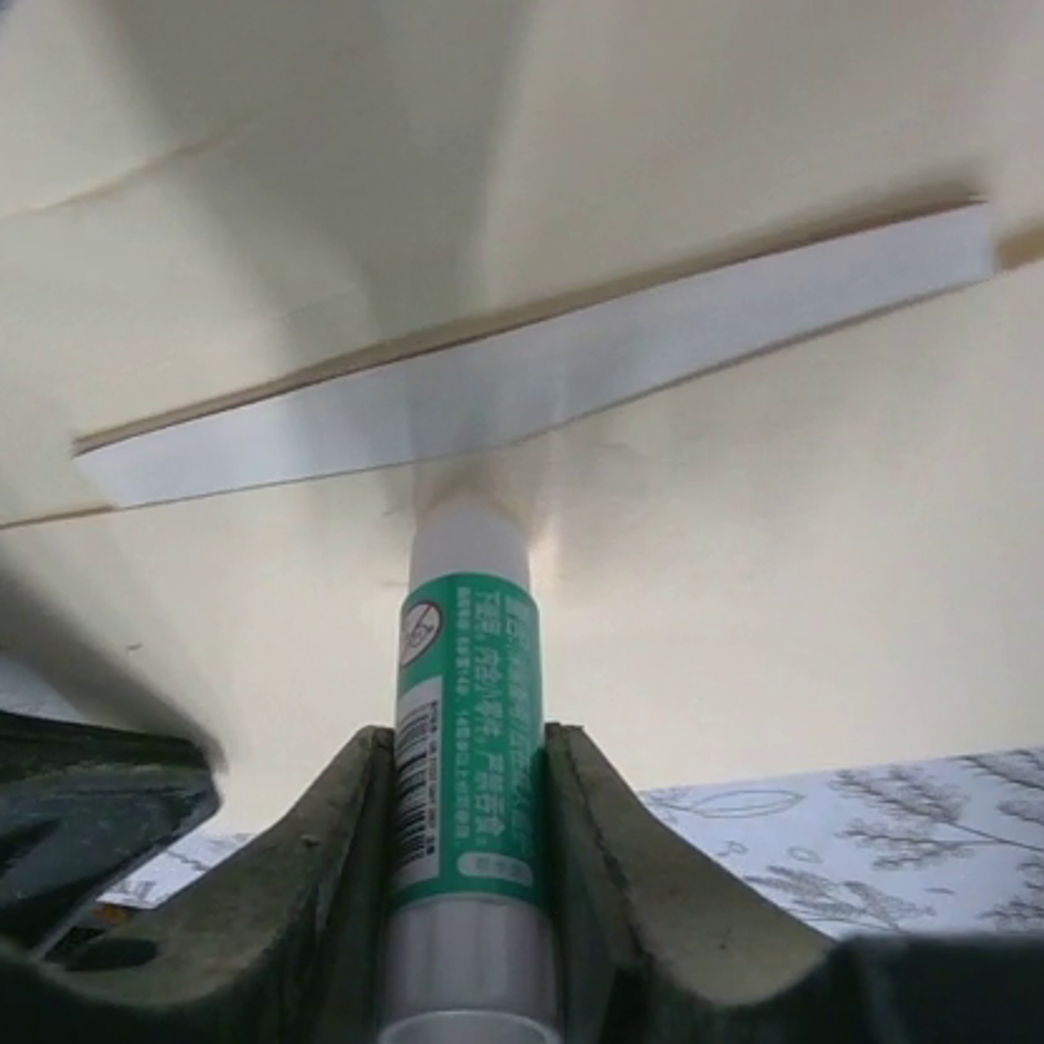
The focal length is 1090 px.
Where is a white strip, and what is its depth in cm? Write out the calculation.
Location: (493, 390)
Edges: (112, 499), (990, 247)
Size in pixels = sqrt((990 - 112)^2 + (499 - 247)^2) = 913 px
Real size ≈ 12.9 cm
Distance from the camera = focal length * real size / size in pixels = 1090 * 12.9 / 913 = 15.4 cm
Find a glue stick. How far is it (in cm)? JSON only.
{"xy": [470, 939], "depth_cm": 11.3}
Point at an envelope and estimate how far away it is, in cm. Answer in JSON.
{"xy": [1017, 520], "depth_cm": 14.8}
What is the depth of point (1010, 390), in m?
0.134
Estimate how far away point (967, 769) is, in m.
0.188
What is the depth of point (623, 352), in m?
0.139
